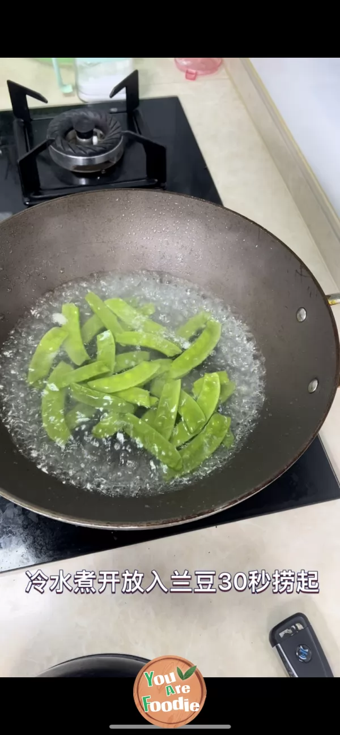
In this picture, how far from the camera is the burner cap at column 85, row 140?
34.0 inches
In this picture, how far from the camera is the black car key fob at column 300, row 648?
23.1 inches
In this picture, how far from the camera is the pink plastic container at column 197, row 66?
41.0 inches
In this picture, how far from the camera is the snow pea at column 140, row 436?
25.9 inches
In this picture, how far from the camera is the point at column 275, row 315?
28.2 inches
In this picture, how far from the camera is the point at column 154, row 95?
39.6 inches
